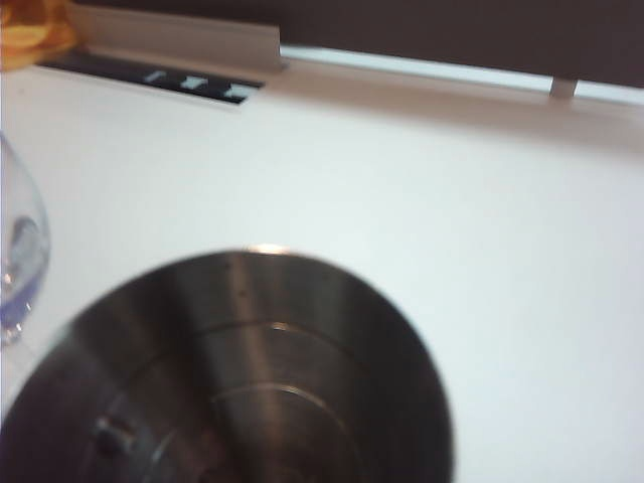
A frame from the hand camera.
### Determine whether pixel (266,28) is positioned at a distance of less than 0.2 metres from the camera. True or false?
false

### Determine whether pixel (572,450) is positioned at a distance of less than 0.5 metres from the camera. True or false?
true

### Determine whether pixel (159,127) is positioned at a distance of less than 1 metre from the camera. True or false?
true

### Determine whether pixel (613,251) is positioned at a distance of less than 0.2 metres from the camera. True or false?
false

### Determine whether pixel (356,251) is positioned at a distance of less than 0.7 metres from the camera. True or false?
true

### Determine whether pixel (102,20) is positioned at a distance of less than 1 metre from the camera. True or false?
true

